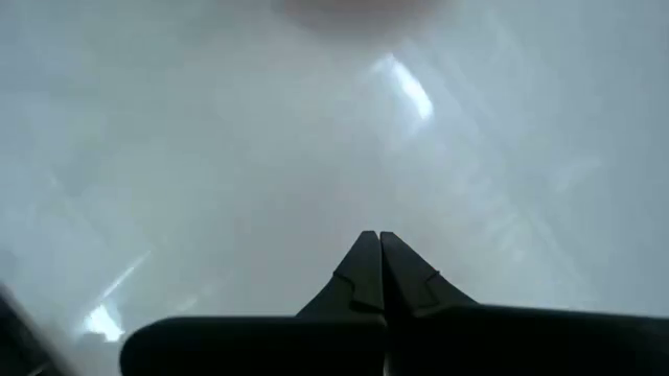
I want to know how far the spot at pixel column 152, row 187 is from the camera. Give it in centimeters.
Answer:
That's 28.6cm.
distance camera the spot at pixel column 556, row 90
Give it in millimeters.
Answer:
Roughly 266mm.
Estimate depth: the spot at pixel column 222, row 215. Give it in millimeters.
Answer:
285mm, roughly.
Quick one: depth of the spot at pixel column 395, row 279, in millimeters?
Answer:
The camera is 74mm from the spot at pixel column 395, row 279.
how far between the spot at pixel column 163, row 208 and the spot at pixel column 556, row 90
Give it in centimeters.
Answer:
Roughly 33.6cm in a straight line.
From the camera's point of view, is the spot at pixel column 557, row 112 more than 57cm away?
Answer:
no
